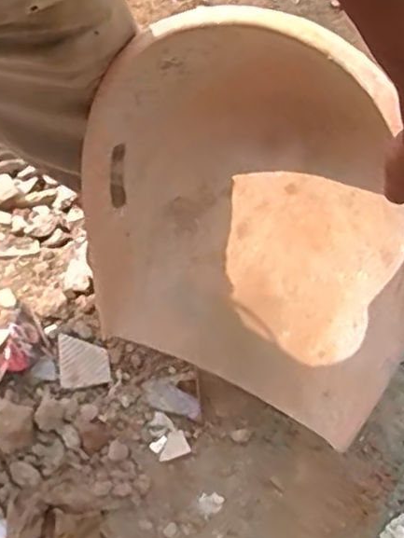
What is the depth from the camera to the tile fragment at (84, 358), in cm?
91.1
